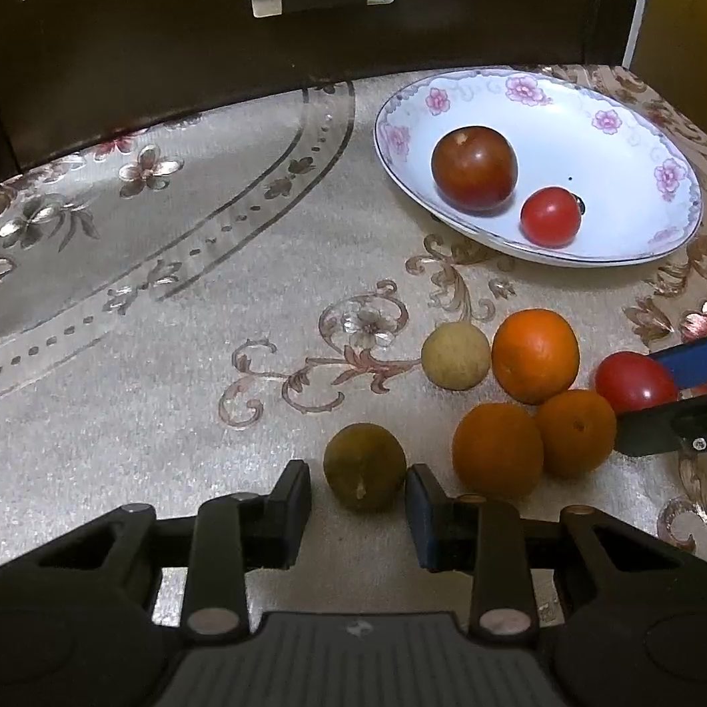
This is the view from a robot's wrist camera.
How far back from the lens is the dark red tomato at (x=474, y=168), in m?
Approx. 0.206 m
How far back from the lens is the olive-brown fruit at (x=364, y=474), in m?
Approx. 0.149 m
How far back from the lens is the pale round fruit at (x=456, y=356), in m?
Approx. 0.175 m
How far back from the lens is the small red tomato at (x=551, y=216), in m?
Approx. 0.204 m
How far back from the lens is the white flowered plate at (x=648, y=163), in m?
Approx. 0.241 m
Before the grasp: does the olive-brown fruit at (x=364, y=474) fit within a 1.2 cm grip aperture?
No
